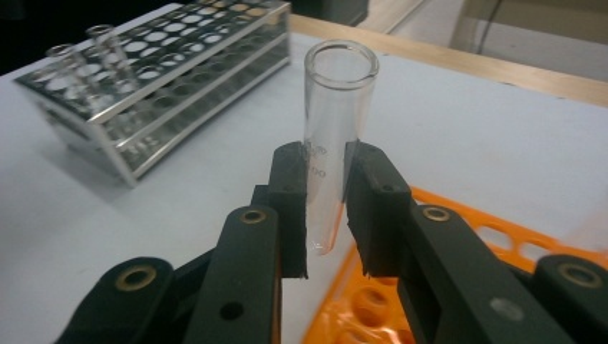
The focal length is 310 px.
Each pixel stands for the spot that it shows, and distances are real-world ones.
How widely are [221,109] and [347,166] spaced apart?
26.9 cm

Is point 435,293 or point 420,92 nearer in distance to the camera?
point 435,293

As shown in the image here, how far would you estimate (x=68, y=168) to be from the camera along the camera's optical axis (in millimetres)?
280

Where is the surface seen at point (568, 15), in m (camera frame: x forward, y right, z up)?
(1.123, 0.959, 0.568)

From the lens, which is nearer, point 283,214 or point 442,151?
point 283,214

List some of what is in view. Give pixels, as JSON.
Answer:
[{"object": "clear glass tube", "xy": [333, 135]}]

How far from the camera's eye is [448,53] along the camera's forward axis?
44.7 cm

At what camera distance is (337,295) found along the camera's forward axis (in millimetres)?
151

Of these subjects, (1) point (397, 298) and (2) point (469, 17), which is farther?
(2) point (469, 17)

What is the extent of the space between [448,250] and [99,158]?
27.7 centimetres

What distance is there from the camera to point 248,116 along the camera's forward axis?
325 mm

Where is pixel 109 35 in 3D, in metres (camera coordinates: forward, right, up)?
(0.213, -0.134, 0.094)

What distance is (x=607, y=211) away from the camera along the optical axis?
0.24 metres

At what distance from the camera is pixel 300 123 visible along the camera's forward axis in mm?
315

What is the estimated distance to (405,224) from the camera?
0.256 feet

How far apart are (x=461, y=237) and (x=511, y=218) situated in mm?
209

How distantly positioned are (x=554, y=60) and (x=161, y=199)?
2.17m

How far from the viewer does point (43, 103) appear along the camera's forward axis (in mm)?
250
